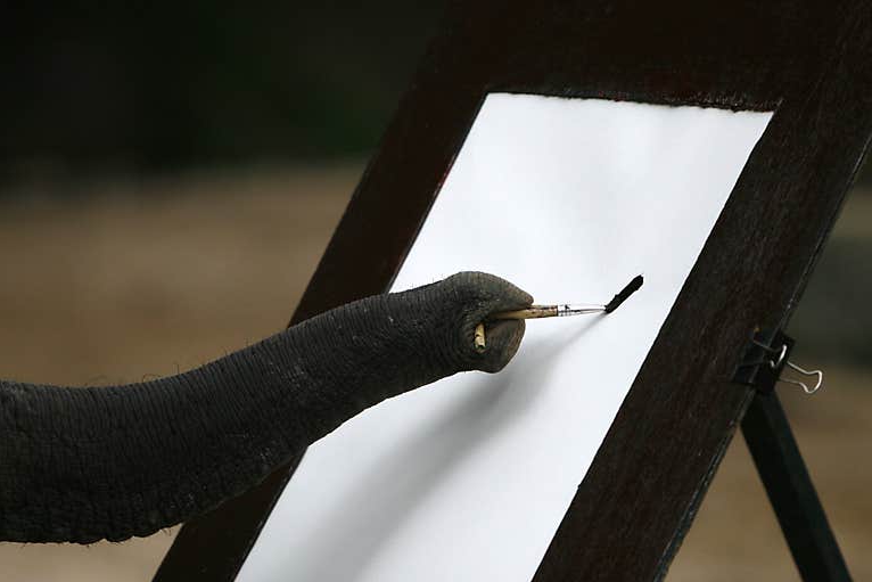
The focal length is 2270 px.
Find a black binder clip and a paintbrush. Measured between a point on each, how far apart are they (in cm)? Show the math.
Black binder clip: pixel (772, 363), depth ≈ 200.4 cm
Paintbrush: pixel (558, 310), depth ≈ 215.1 cm
Gap in the image plane ≈ 18.4 cm
Depth gap = 215.1 - 200.4 = 14.7 cm
Straight-line distance = sqrt(gap in the image plane^2 + depth gap^2) = sqrt(18.4^2 + 14.7^2) = 23.6 cm
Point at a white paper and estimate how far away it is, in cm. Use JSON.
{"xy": [490, 440], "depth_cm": 223.6}
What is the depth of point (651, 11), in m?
2.278
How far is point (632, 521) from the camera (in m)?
2.044
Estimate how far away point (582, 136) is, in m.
2.283
